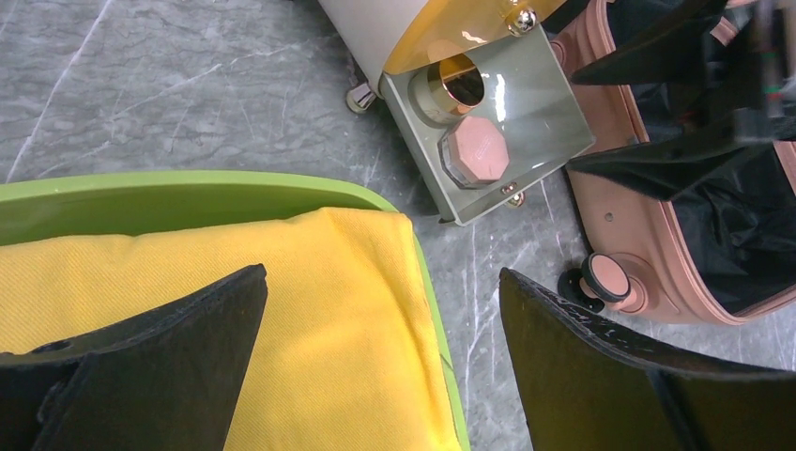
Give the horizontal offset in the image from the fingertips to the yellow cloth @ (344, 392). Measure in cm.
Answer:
Left by 2.4 centimetres
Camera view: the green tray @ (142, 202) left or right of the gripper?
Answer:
Left
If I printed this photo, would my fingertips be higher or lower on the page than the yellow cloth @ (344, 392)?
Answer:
Higher
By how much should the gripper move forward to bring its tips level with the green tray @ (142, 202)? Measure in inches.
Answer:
Approximately 2.6 inches
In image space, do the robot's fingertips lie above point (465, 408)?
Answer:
Yes
